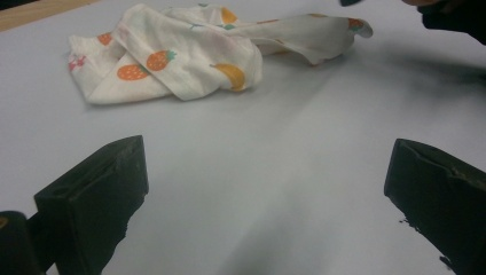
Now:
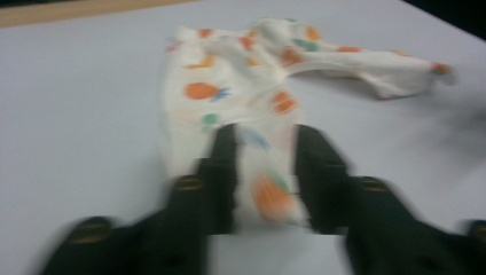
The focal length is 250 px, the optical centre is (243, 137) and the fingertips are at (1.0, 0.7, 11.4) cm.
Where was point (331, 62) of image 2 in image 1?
[255, 38]
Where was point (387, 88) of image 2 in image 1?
[314, 54]
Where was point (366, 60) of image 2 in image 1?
[284, 29]
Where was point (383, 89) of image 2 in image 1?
[310, 56]
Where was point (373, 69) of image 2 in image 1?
[293, 37]
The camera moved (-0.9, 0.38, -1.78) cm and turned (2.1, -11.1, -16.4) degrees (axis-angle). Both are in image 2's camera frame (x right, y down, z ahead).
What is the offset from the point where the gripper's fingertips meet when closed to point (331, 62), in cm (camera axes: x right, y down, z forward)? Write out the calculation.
In image 1: (255, 38)
Lens distortion: small
With the camera's turn undone = (255, 38) rotated by (-2.1, 11.1, 16.4) degrees = (331, 59)
Shift in y = 59 - 62 = -3 px, too small to triangulate
Depth ≈ 28.0 cm
Right of the camera ≈ 10.0 cm
Down from the camera ≈ -8.5 cm
Offset = (right, down, depth) - fingertips = (10.0, -8.5, 28.0) - (1.0, 0.7, 11.4) = (9.0, -9.2, 16.6) cm
Between the fingers? no
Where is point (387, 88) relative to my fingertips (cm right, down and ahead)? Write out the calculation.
In image 1: (314, 54)
Lens distortion: small
With the camera's turn undone = (314, 54) rotated by (-2.1, 11.1, 16.4) degrees = (390, 90)
Shift in x = 390 - 387 = 3 px, too small to triangulate
Depth ≈ 27.7 cm
Right of the camera ≈ 16.2 cm
Down from the camera ≈ -5.5 cm
Offset = (right, down, depth) - fingertips = (16.2, -5.5, 27.7) - (1.0, 0.7, 11.4) = (15.2, -6.2, 16.3) cm
Between the fingers? no
